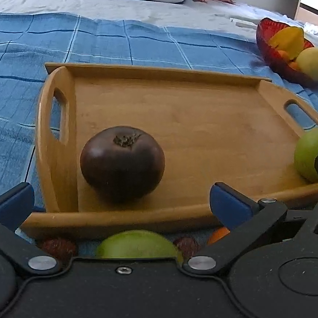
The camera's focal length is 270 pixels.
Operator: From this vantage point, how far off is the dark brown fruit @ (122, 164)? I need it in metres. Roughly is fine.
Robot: The dark brown fruit @ (122, 164) sits about 0.19 metres away.
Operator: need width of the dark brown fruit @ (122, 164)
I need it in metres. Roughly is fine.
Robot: Around 0.06 metres, I'd say.
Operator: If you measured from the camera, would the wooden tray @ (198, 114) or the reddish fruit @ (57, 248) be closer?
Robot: The reddish fruit is in front.
